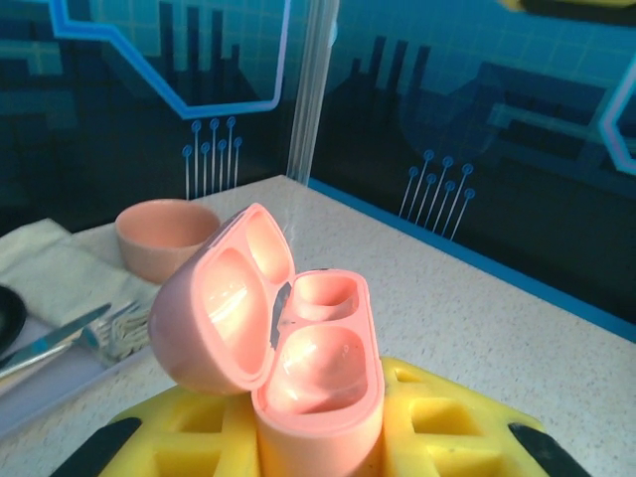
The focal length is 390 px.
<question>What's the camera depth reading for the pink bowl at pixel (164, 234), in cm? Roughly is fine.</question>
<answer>About 49 cm</answer>
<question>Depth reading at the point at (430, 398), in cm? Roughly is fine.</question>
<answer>About 7 cm</answer>
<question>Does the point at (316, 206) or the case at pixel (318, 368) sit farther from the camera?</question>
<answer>The point at (316, 206)</answer>
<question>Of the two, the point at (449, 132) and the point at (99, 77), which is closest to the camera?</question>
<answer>The point at (99, 77)</answer>
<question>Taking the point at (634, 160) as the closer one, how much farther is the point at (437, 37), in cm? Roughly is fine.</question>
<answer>About 10 cm</answer>
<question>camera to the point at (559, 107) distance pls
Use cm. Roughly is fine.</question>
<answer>About 55 cm</answer>
